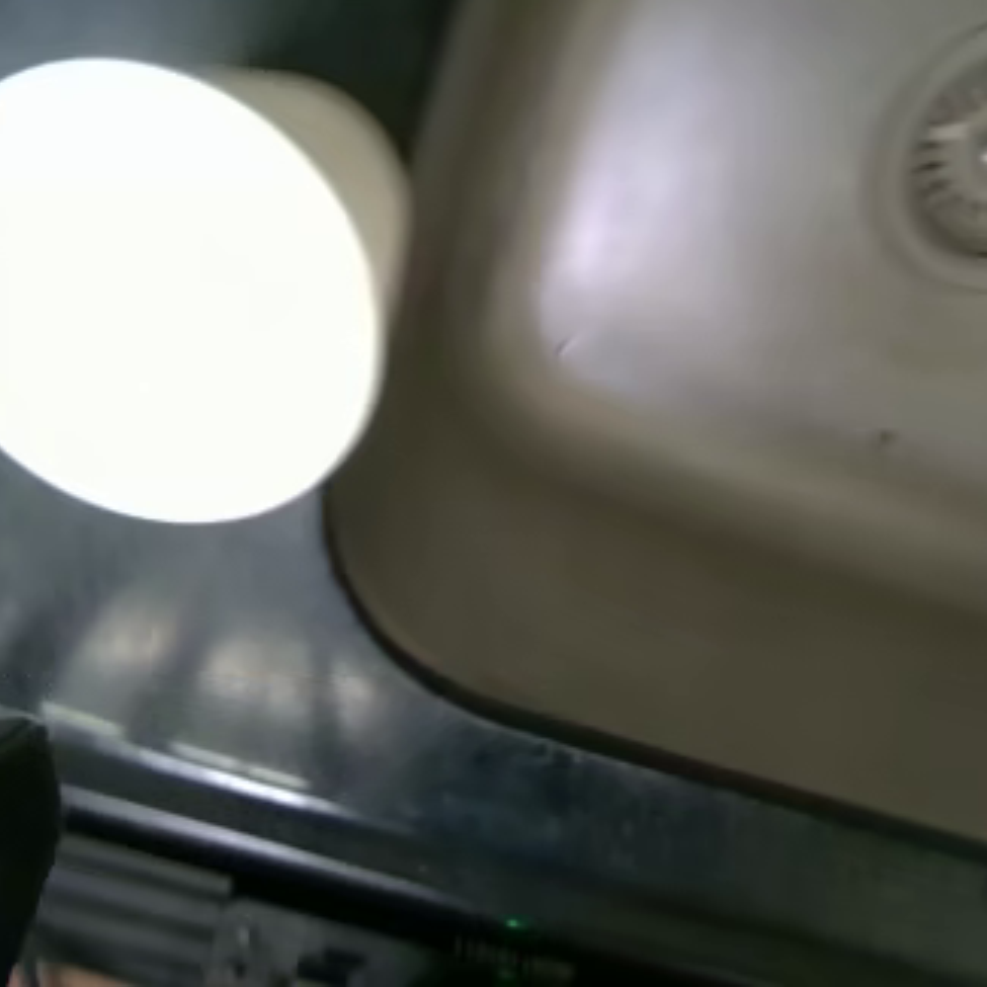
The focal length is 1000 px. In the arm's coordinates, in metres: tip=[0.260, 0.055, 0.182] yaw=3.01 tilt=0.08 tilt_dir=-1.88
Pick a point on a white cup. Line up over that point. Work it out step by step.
White cup: at (144, 290)
Where the gripper would land: (540, 316)
Error right in the picture ≈ -0.063 m
Error up in the picture ≈ 0.030 m
Picture right, in the arm's axes = (cos(yaw), sin(yaw)) = (cos(3.01), sin(3.01)) = (-0.991, 0.131)
Picture up, in the arm's axes = (-sin(yaw), cos(yaw)) = (-0.131, -0.991)
Move = error right × picture right + error up × picture up = -0.063 × (-0.991, 0.131) + 0.030 × (-0.131, -0.991) = (0.059, -0.038) m
New position = tip + move = (0.260, 0.055) + (0.059, -0.038) = (0.319, 0.017) m
Length of the move = √(0.059² + (-0.038)²) = 0.070 m
Lined up before moving (within 0.02 m)? 0.070 ≥ 0.02, so no
